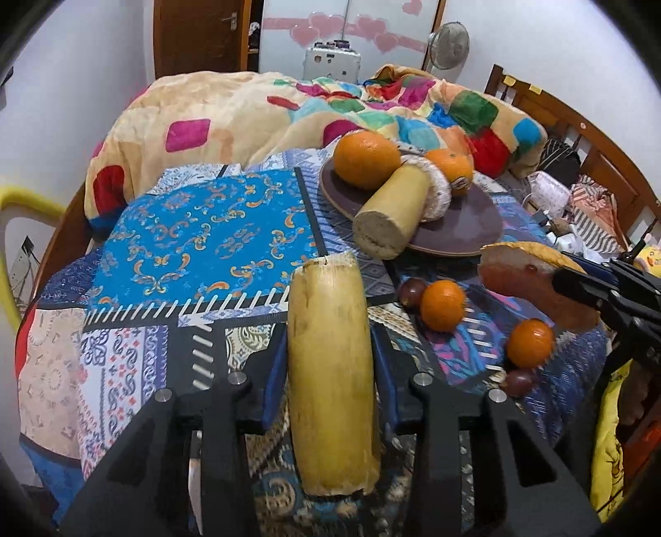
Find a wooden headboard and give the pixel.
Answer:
[602,150]

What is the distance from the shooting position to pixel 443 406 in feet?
0.206

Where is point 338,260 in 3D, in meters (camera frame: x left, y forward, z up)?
(-0.003, 0.116, 0.003)

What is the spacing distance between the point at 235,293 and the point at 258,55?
6.625 ft

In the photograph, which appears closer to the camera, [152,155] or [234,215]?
[234,215]

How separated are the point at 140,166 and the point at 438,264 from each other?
55.5 centimetres

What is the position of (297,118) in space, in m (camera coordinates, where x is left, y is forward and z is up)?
(0.066, 0.430, 0.287)

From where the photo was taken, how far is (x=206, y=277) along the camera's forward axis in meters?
0.167

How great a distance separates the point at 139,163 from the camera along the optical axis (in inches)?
15.03

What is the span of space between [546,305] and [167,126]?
0.631 m

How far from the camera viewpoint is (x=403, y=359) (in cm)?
9.2

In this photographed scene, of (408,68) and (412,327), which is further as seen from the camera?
(408,68)

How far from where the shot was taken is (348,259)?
118mm

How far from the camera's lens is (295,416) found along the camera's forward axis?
0.285 ft

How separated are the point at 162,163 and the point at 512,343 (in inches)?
22.08

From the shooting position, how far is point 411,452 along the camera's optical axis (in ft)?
0.343

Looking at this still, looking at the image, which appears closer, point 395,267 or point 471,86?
point 395,267

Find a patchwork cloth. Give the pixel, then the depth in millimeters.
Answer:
[206, 231], 196 millimeters

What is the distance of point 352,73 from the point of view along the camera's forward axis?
51.26 inches
